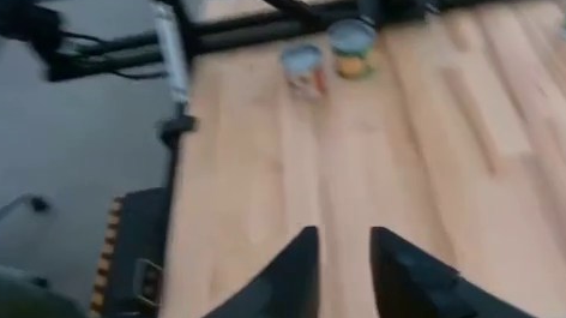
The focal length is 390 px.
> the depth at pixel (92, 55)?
About 0.744 m.
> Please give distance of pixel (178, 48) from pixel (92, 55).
About 0.201 m.
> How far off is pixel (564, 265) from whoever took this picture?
About 0.378 m.
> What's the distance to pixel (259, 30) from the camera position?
About 0.703 m.
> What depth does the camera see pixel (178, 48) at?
About 0.651 m.
